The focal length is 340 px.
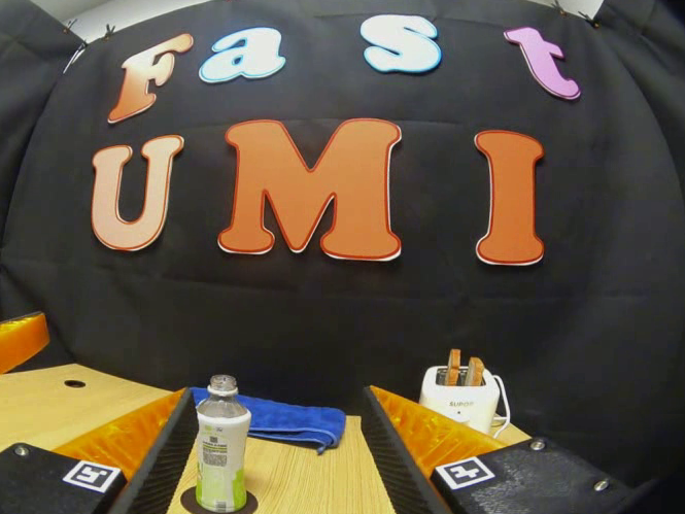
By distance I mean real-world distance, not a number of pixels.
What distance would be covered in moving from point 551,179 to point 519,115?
0.174 m

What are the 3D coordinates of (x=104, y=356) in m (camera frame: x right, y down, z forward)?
(-0.565, 0.289, 0.620)

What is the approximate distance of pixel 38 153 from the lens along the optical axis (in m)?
0.714

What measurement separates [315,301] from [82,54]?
1475 millimetres

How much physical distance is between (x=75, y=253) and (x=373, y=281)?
742 mm

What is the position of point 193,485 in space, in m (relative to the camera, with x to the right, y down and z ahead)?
(-0.170, 0.342, 0.299)

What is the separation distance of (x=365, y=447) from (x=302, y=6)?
123.1 centimetres

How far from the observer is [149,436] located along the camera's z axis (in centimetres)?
8.9

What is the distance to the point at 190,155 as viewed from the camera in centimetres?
65.3

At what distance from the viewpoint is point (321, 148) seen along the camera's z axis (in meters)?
0.625

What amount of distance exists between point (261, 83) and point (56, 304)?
2.829ft

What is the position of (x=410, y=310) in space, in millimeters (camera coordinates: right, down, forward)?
(126, 109, 587)

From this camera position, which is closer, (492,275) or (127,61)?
(492,275)

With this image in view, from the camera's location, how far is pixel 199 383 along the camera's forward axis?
0.603 metres

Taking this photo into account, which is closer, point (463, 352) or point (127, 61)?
point (463, 352)

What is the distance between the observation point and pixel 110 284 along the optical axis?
2.078 feet

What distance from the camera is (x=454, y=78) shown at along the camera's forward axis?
24.74 inches

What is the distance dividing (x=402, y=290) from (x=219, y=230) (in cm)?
37.7

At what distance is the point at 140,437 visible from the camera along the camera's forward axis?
0.280 feet

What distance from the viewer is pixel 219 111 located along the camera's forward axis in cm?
66.5
